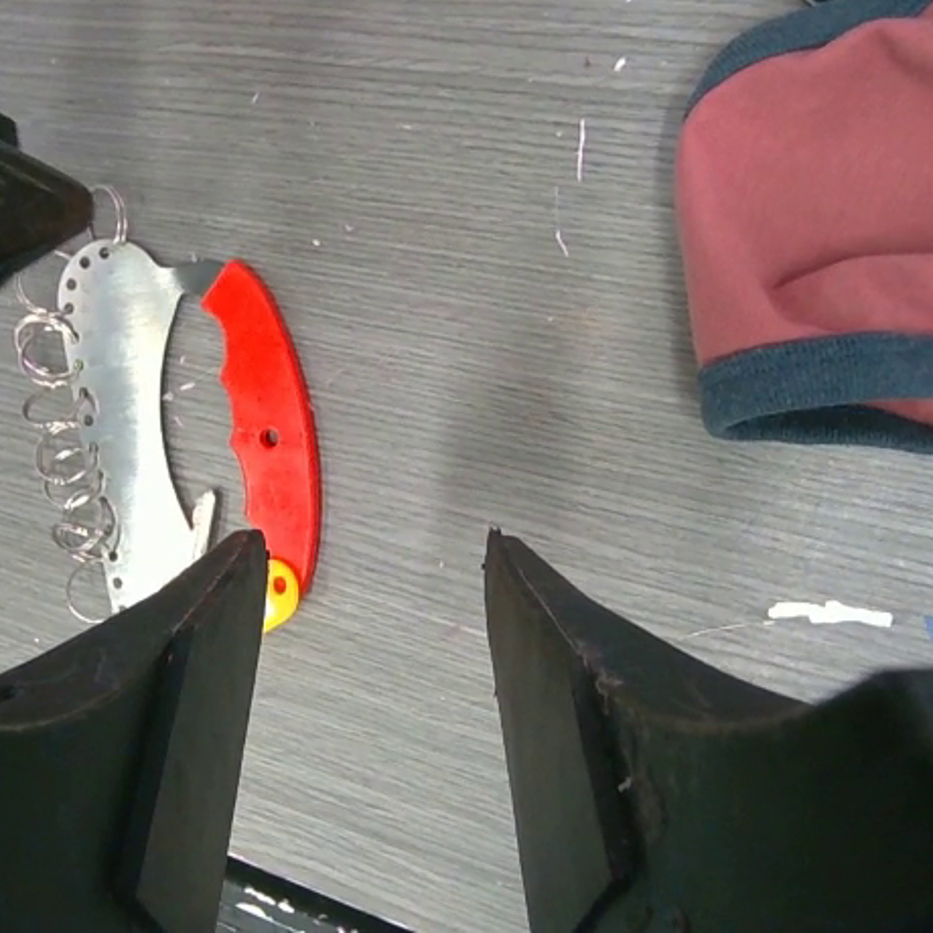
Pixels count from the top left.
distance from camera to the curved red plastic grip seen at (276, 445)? 26.6cm
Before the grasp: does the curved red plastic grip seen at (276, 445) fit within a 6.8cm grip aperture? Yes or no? yes
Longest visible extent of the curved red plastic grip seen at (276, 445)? 11.1cm
